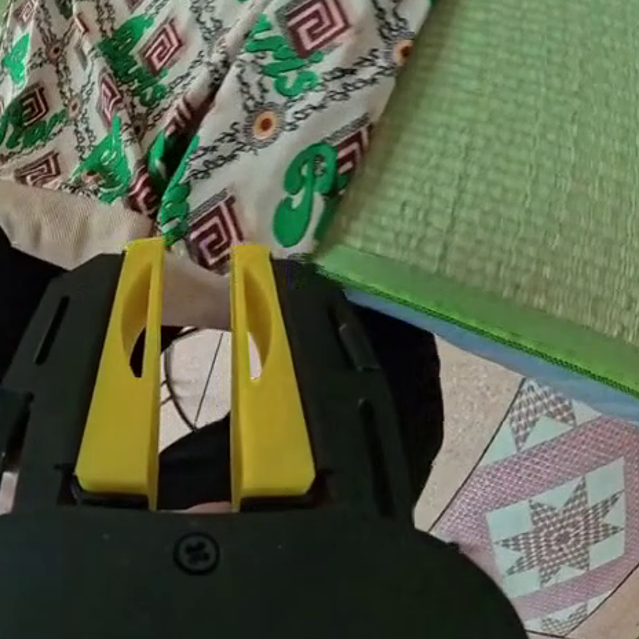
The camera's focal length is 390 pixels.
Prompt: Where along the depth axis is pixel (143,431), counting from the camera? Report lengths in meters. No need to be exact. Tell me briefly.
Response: The camera depth at pixel (143,431) is 0.06m.

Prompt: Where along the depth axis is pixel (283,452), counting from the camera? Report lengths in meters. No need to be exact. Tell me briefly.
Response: The camera depth at pixel (283,452) is 0.07m.

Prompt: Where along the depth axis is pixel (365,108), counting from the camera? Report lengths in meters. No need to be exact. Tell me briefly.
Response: The camera depth at pixel (365,108) is 0.20m.

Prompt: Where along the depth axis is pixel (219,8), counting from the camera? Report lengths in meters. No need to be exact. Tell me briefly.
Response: The camera depth at pixel (219,8) is 0.21m.

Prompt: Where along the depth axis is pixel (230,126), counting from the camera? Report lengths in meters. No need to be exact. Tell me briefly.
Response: The camera depth at pixel (230,126) is 0.20m.

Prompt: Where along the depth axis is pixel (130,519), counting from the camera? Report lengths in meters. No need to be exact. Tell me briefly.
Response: The camera depth at pixel (130,519) is 0.05m.

